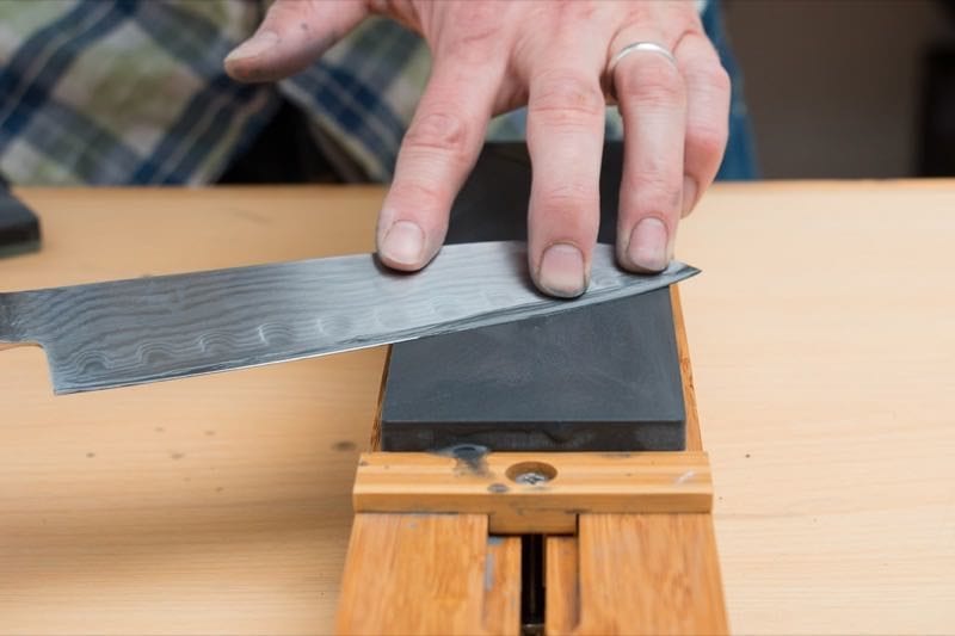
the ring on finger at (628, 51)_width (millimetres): 19
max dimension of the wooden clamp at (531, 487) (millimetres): 81
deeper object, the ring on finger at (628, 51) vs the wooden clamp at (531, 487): ring on finger
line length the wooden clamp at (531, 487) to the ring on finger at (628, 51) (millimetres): 179
